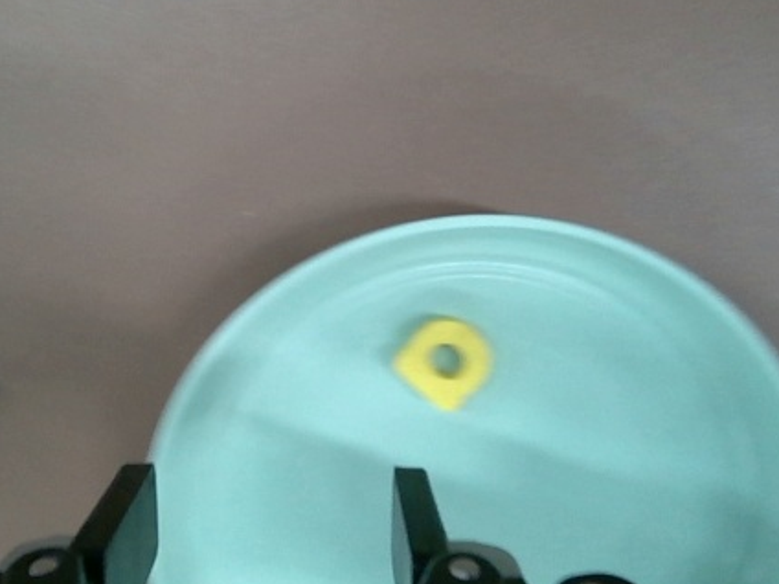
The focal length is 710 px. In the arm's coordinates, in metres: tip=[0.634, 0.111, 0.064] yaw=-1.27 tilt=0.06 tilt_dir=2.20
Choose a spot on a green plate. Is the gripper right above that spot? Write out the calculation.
Green plate: pixel (616, 537)
Spot straight below the gripper: (300, 410)
Offset right in the picture: about 0.100 m
Offset up in the picture: about -0.043 m
Picture right, in the arm's axes = (cos(yaw), sin(yaw)) = (cos(-1.27), sin(-1.27)) = (0.296, -0.955)
Picture up, in the arm's axes = (-sin(yaw), cos(yaw)) = (0.955, 0.296)
Move = offset right * picture right + offset up * picture up = 0.100 * (0.296, -0.955) + (-0.043) * (0.955, 0.296) = (-0.011, -0.108) m
Goal = tip + move = (0.634, 0.111) + (-0.011, -0.108) = (0.623, 0.003) m
Length of the move = sqrt((-0.011)^2 + (-0.108)^2) = 0.109 m
Lined up (within 0.02 m)? 0.109 >= 0.02, so no
